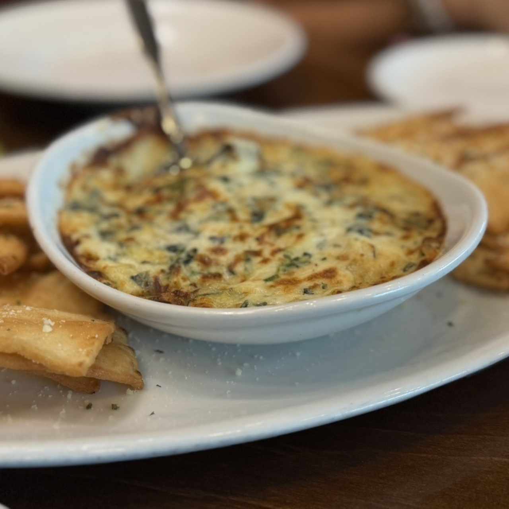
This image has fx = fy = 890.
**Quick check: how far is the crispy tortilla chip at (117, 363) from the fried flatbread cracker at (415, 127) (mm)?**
232

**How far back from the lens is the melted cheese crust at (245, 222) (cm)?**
35.0

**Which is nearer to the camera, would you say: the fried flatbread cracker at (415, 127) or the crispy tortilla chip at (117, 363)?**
crispy tortilla chip

